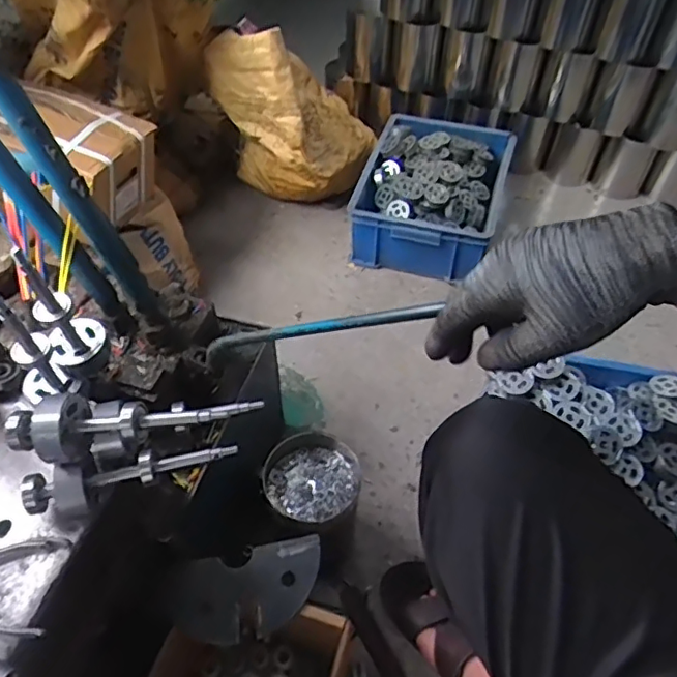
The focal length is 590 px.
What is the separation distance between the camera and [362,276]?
1.314m

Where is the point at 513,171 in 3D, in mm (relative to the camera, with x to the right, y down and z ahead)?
(474, -451, 1598)

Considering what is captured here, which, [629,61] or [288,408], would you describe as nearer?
[288,408]

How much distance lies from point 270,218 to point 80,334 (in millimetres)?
960

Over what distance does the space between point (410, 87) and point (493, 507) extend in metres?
1.381

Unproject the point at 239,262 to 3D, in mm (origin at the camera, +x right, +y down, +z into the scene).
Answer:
(-231, -178, 1383)

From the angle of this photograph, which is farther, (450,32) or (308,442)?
(450,32)

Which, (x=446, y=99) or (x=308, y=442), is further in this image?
(x=446, y=99)

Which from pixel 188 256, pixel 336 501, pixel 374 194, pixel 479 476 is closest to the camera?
pixel 479 476

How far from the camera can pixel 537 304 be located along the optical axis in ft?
1.172

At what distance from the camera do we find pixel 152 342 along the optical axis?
2.279ft

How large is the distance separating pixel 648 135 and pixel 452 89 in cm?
48.3

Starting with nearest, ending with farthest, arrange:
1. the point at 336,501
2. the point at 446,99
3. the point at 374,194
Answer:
the point at 336,501 < the point at 374,194 < the point at 446,99

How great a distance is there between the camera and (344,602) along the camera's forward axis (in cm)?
86.9

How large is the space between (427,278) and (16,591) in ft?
3.265

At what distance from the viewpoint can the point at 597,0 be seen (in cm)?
122.7

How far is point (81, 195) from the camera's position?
53.5 centimetres

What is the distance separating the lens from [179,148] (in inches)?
54.09

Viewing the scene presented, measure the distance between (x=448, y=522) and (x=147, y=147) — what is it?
0.903 meters

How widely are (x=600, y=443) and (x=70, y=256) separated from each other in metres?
0.700

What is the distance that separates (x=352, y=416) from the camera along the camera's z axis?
42.67 inches

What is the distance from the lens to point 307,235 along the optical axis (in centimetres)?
140.5

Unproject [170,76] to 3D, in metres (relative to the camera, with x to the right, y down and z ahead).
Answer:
(-0.336, -0.524, 1.183)
